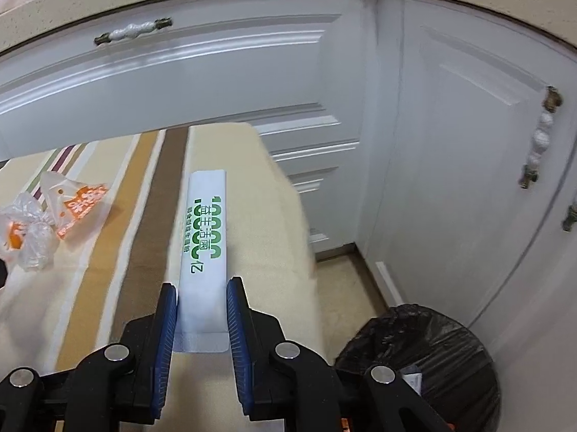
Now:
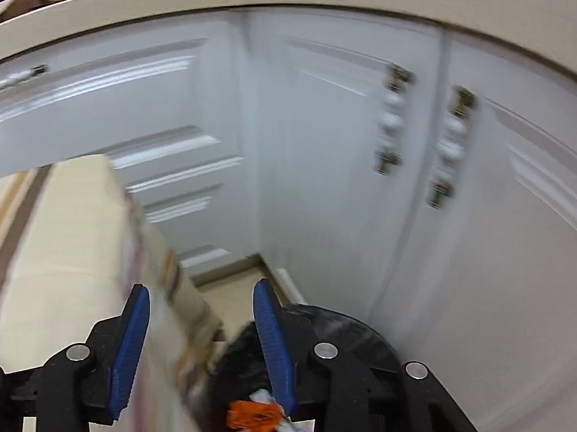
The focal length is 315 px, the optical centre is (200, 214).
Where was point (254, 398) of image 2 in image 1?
hidden
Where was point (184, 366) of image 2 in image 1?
hidden
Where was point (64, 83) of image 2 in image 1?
[186, 42]
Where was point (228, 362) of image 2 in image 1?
[346, 358]
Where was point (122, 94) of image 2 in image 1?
[251, 61]
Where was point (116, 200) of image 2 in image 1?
[283, 179]
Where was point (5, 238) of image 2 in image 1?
[146, 212]
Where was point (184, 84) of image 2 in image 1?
[315, 59]
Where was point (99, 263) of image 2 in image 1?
[292, 255]
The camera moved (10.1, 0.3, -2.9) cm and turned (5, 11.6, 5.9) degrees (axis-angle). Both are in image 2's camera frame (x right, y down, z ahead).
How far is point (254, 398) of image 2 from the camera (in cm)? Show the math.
Match in image 1: hidden, so can't triangulate
Depth ≈ 39.3 cm
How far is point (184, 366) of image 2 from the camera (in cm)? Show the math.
Match in image 1: hidden, so can't triangulate
Depth ≈ 33.3 cm
